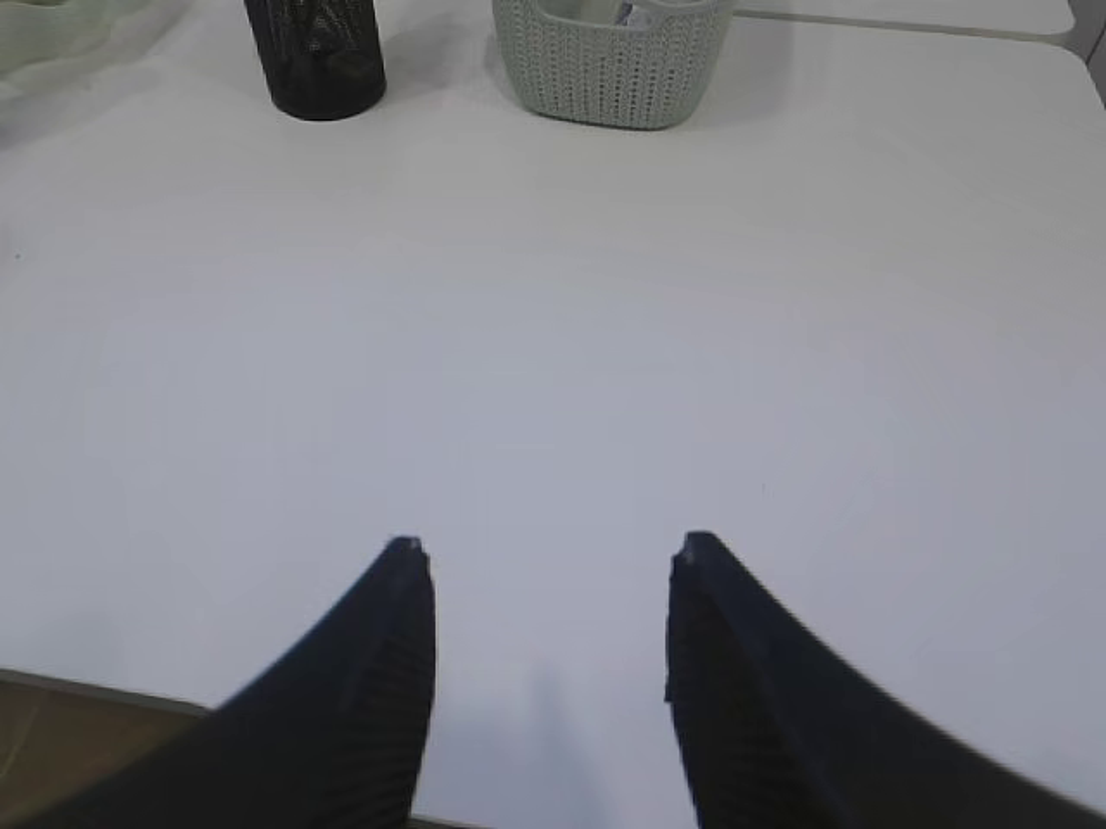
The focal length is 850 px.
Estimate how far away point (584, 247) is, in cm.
49.3
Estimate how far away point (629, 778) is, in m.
0.312
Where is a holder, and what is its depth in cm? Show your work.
Location: (318, 54)
Edge pixels: (261, 65), (379, 45)
Size in the image = √((379 − 261)² + (65 − 45)²) = 120 px
True size ≈ 7.8 cm
Distance = focal length × true size ÷ size in the image = 850 × 7.8 ÷ 120 = 55.2 cm
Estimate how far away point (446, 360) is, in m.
0.438
